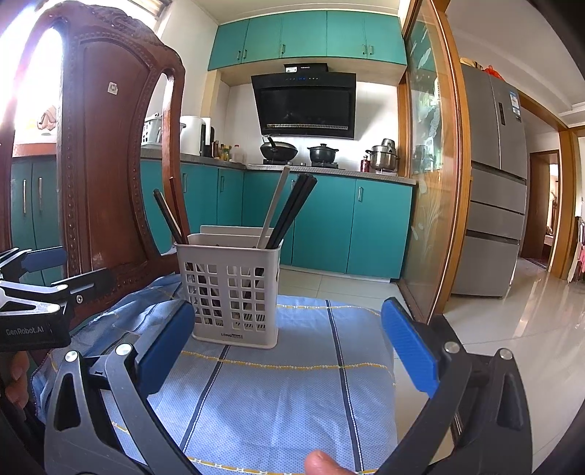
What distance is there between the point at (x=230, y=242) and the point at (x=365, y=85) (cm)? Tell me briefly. Best guess: 221.1 cm.
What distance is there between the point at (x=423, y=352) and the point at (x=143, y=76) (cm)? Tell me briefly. Best guess: 54.1 cm.
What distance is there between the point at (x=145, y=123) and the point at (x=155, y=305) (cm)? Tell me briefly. Best guess: 91.1 cm.
